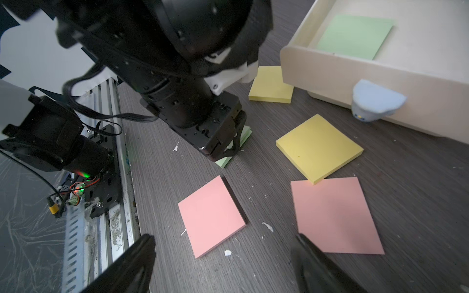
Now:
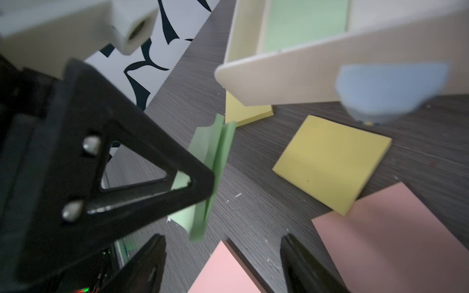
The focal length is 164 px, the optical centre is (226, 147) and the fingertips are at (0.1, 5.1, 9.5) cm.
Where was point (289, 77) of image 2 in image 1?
[328, 75]
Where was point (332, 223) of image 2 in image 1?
[304, 187]
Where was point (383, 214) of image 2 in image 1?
[337, 191]
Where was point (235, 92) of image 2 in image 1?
[287, 70]
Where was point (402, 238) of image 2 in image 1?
[341, 207]
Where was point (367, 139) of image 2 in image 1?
[349, 144]
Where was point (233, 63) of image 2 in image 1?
[298, 47]
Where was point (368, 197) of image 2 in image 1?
[332, 179]
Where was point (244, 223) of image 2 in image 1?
[239, 171]
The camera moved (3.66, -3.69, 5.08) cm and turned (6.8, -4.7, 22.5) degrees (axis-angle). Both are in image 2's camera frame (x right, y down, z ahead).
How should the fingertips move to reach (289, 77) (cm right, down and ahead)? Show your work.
In image 1: (328, 75)
Lens distortion: small, but non-square pixels can throw off triangulation
Depth ~ 8.7 cm
Right of the camera ~ 3.4 cm
Down from the camera ~ -3.5 cm
Offset = (right, down, depth) - fingertips = (3.4, -3.5, 8.7) - (0.1, 5.1, 9.5) = (3.3, -8.6, -0.8) cm
Would the fingertips close on that exact spot? no
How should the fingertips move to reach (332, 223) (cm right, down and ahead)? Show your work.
In image 1: (304, 187)
Lens distortion: small
With the camera's turn undone = (304, 187) rotated by (-6.8, 4.7, -22.5) degrees = (337, 172)
Disparity in y = 172 - 223 = -51 px
Pixels from centre = 172 - 147 = 25 px
Depth = (focal length * move down - pixels from centre * move ahead) / disparity = (164 * (-3.69) - 25 * 5.08) / (-51) = (-605.16 - 127) / (-51) = -732.16 / (-51) = 14.4 cm
Right of the camera ~ 9.4 cm
Down from the camera ~ 6.2 cm
Offset = (right, down, depth) - fingertips = (9.4, 6.2, 14.4) - (0.1, 5.1, 9.5) = (9.3, 1.1, 4.9) cm
Would the fingertips close on that exact spot? no
